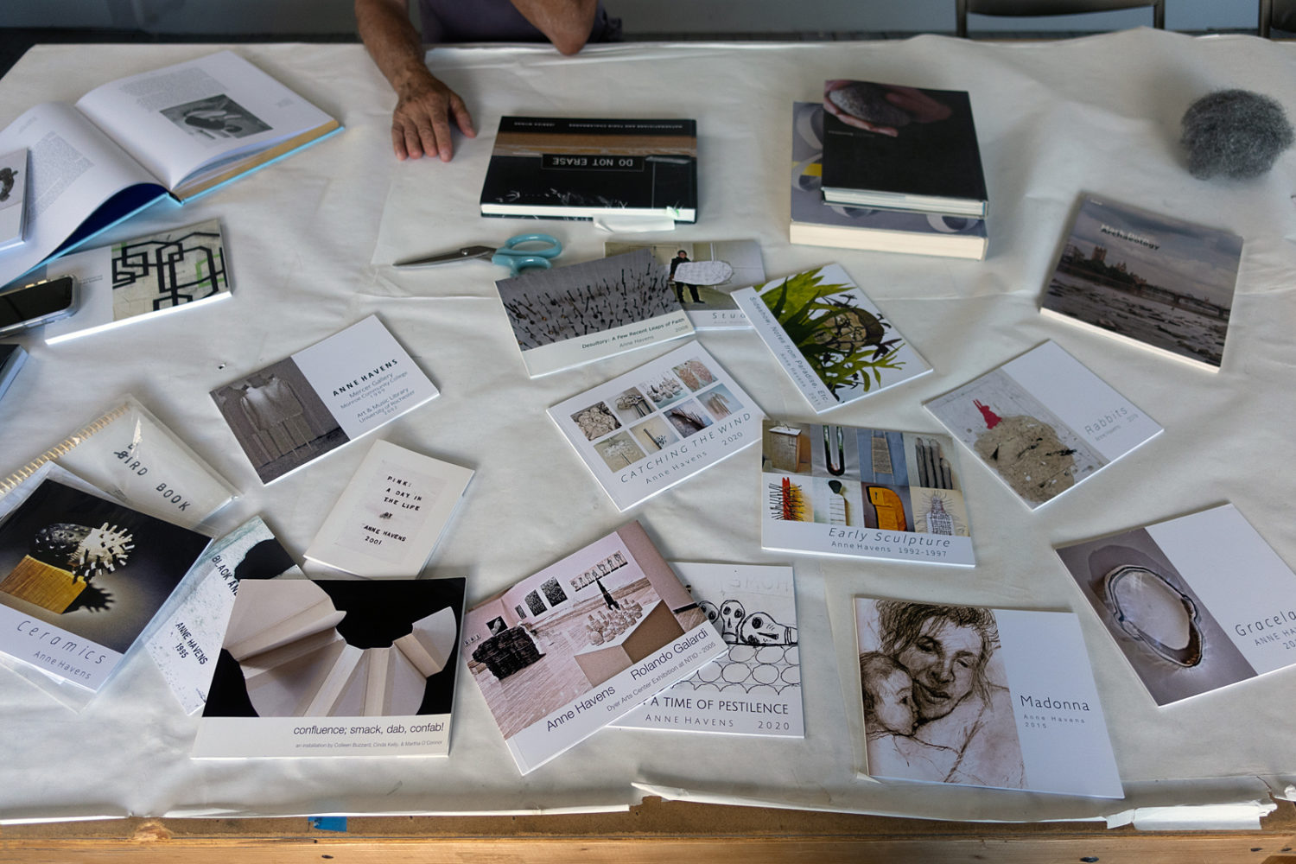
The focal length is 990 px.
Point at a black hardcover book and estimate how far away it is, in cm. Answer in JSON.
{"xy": [593, 168], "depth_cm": 126.7}
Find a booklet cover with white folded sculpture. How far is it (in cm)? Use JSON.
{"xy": [336, 671], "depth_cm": 87.1}
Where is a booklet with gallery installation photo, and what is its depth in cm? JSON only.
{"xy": [585, 644], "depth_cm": 88.7}
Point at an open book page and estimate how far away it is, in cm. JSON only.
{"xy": [201, 116], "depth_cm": 133.2}
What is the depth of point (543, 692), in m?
0.861
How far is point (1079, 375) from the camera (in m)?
1.070
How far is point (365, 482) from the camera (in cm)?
99.8
